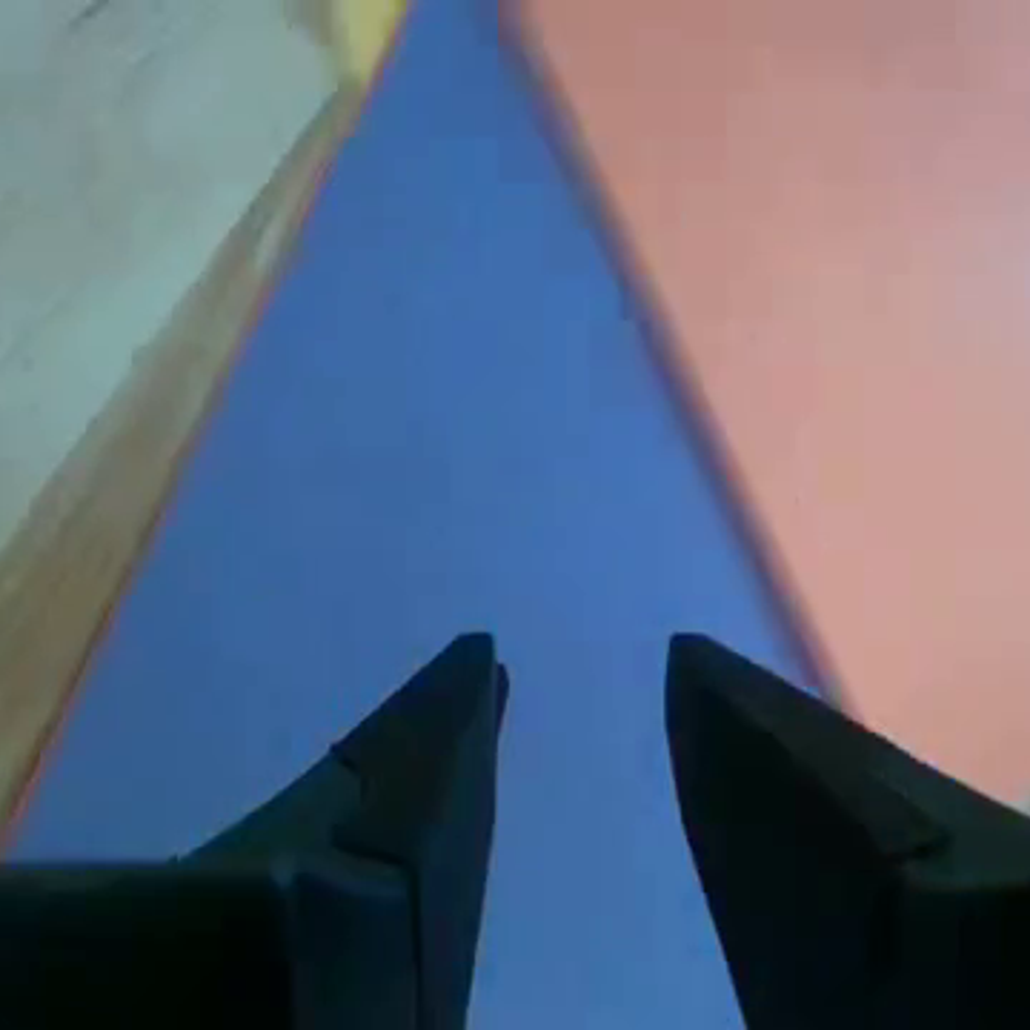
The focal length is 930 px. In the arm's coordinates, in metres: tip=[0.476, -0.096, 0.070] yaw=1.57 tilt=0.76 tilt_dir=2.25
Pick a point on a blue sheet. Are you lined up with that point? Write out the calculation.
Blue sheet: at (444, 484)
Where the gripper would land if lowered vertically: (377, 666)
Error right in the image ≈ 0.011 m
Error up in the image ≈ 0.030 m
Image right, in the arm's axes = (cos(yaw), sin(yaw)) = (cos(1.57), sin(1.57)) = (0.001, 1.000)
Image up, in the arm's axes = (-sin(yaw), cos(yaw)) = (-1.000, 0.001)
Move = error right × image right + error up × image up = 0.011 × (0.001, 1.000) + 0.030 × (-1.000, 0.001) = (-0.030, 0.011) m
Goal = tip + move = (0.476, -0.096) + (-0.030, 0.011) = (0.446, -0.085) m
Length of the move = √((-0.030)² + 0.011²) = 0.032 m
Lined up (within 0.02 m)? 0.032 ≥ 0.02, so no
